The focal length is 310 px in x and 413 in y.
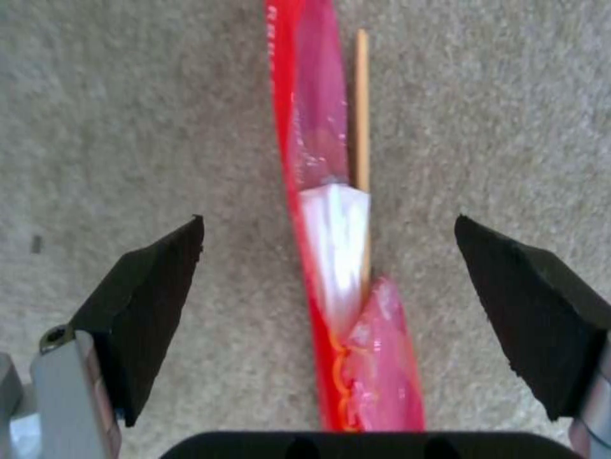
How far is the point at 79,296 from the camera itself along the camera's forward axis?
177 millimetres

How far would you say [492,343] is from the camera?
0.205 meters

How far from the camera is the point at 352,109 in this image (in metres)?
0.167

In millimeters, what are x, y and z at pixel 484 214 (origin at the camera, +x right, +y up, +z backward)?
(107, 7, -186)

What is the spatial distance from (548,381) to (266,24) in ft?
0.517

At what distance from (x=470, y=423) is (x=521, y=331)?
6.16 inches

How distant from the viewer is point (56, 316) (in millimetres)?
178

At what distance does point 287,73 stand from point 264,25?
2.9 cm

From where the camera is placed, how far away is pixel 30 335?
0.179 m

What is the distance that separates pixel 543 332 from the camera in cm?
8.4

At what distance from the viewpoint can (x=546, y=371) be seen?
8.3 cm

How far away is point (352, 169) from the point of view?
0.171m

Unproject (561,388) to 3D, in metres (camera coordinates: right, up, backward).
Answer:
(0.065, -0.030, -0.078)

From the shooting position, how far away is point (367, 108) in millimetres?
163

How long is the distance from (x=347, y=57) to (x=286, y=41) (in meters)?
0.037

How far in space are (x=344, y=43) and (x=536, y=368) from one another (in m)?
0.135

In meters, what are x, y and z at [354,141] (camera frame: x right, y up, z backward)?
(0.026, 0.036, -0.169)

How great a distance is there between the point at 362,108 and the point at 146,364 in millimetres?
130
